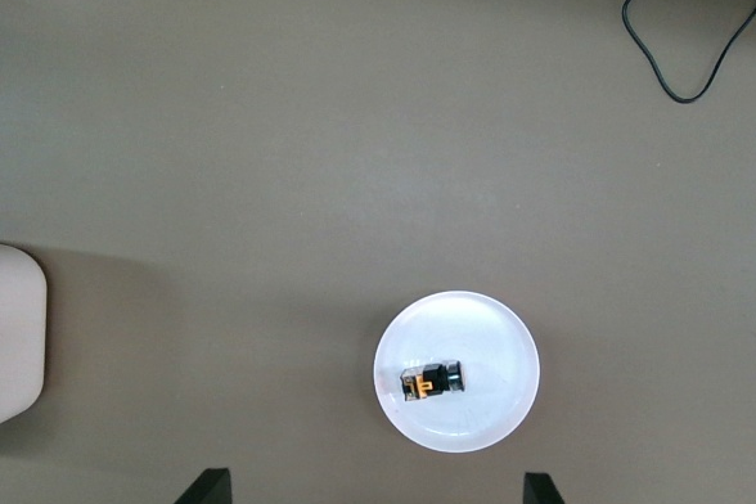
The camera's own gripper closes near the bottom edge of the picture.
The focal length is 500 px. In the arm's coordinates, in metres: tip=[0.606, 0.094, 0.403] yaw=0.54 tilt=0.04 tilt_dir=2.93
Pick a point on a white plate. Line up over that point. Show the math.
White plate: at (464, 327)
Going straight down, the gripper lands at: (411, 325)
Offset right in the image: about 0.060 m
Offset up in the image: about -0.003 m
Image right, in the arm's axes = (cos(yaw), sin(yaw)) = (cos(0.54), sin(0.54)) = (0.858, 0.514)
Image up, in the arm's axes = (-sin(yaw), cos(yaw)) = (-0.514, 0.858)
Move = offset right * image right + offset up * image up = 0.060 * (0.858, 0.514) + (-0.003) * (-0.514, 0.858) = (0.053, 0.028) m
New position = tip + move = (0.606, 0.094) + (0.053, 0.028) = (0.659, 0.122) m
Length of the move = sqrt(0.053^2 + 0.028^2) = 0.060 m
Lined up before the move (within 0.02 m)? 0.060 >= 0.02, so no
